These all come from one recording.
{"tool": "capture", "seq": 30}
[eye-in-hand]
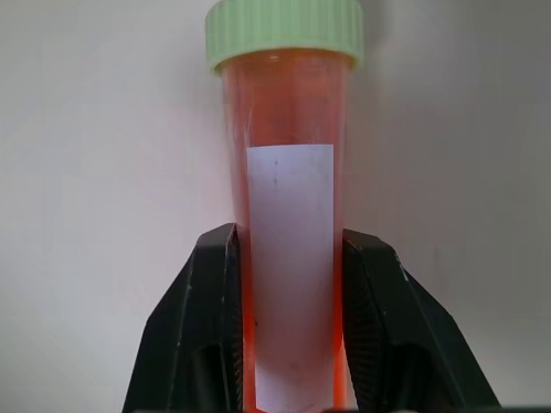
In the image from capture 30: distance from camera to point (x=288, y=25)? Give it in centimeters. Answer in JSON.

{"answer_cm": 7.9}

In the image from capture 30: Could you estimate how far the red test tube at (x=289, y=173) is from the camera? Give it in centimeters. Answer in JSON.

{"answer_cm": 8.5}

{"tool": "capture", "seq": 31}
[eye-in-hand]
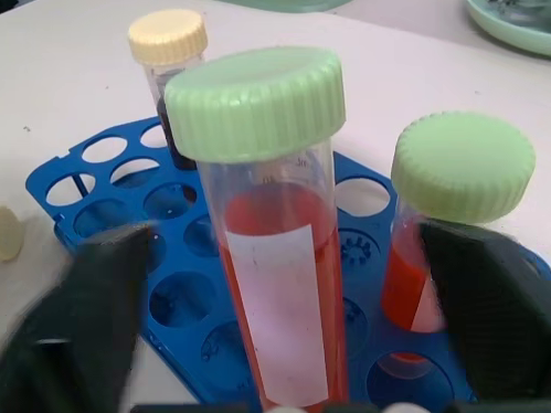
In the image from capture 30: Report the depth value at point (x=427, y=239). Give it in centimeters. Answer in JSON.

{"answer_cm": 11.5}

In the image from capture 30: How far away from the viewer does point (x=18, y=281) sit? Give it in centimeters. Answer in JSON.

{"answer_cm": 13.1}

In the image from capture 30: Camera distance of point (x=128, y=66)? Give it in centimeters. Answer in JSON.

{"answer_cm": 12.1}

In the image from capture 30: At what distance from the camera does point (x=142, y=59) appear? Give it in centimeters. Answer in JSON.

{"answer_cm": 12.0}

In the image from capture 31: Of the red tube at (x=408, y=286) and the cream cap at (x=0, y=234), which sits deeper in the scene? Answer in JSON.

{"answer": "cream cap"}

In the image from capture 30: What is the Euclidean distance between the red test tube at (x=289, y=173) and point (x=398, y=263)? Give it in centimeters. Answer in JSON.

{"answer_cm": 2.6}

